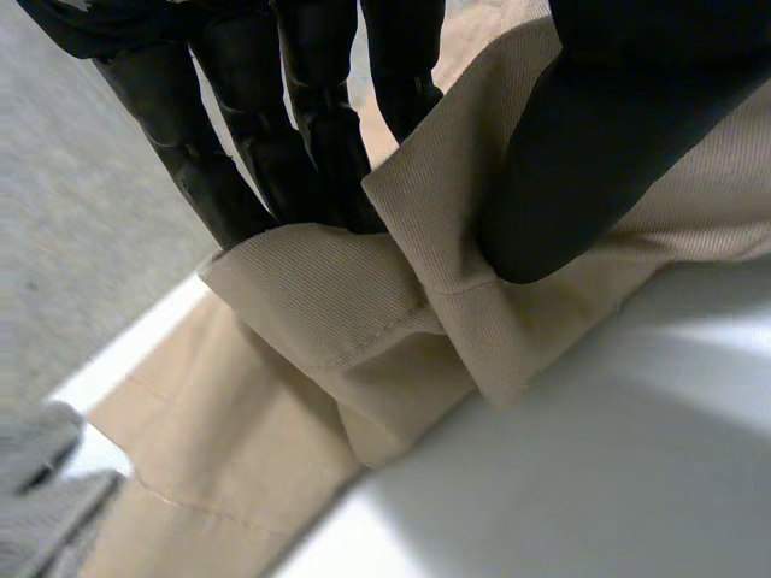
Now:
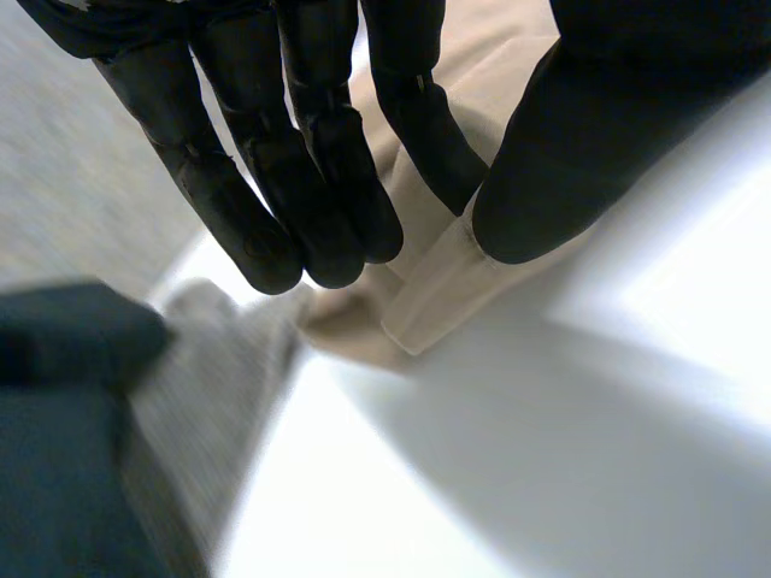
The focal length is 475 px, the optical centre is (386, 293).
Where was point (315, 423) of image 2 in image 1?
out of view
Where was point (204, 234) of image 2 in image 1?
[138, 320]
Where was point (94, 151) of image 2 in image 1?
[25, 217]
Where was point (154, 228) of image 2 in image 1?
[80, 307]
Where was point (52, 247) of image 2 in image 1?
out of view
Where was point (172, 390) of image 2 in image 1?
out of view
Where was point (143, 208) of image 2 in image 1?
[71, 285]
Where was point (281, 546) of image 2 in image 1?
out of view
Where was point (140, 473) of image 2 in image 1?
out of view
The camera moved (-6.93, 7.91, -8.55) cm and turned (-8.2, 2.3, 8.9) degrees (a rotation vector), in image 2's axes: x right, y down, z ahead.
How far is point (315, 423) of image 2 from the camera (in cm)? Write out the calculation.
In image 1: out of view, so can't triangulate
Depth: about 23.1 cm
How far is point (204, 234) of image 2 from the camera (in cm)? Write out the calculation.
In image 1: (138, 320)
Lens distortion: small
Without the rotation = (138, 320) rotated by (8.2, -2.3, -8.9) degrees = (116, 292)
Parallax in x = 116 - 204 = -88 px
Pixels from centre = 116 - 386 = -270 px
Depth = (focal length * move right - pixels from centre * move ahead) / parallax = (475 * (-6.93) - (-270) * (-8.55)) / (-88) = (-3291.75 - 2308.5) / (-88) = -5600.25 / (-88) = 63.6 cm
